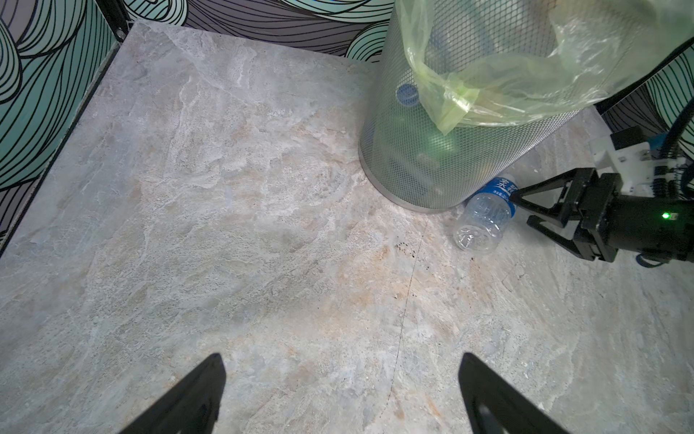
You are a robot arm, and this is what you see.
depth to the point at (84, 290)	26.3 centimetres
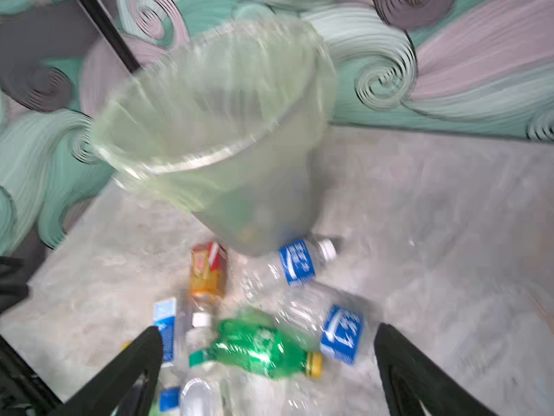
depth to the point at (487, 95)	45.4 centimetres
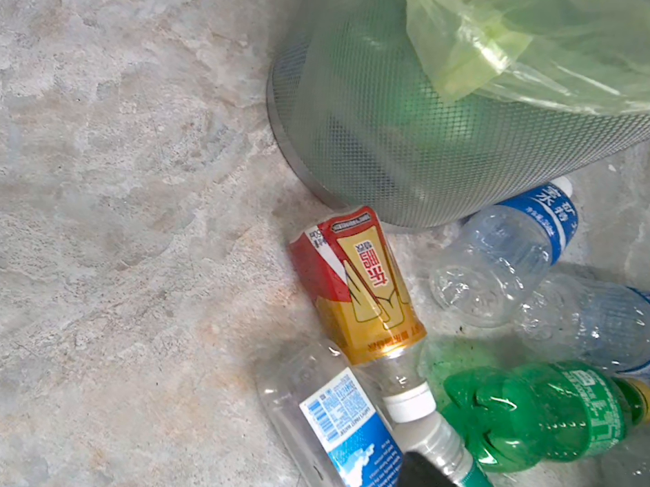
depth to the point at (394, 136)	31.3 centimetres
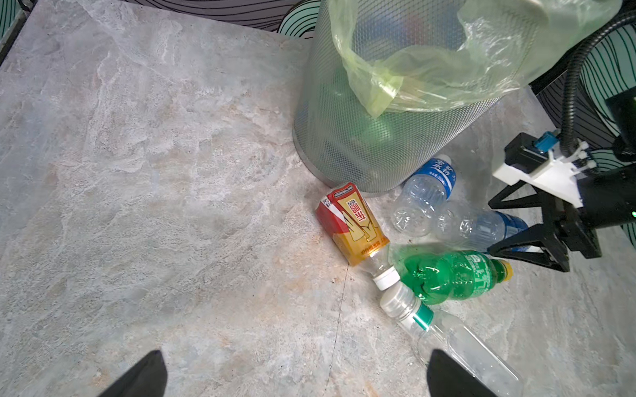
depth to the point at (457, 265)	36.2 centimetres
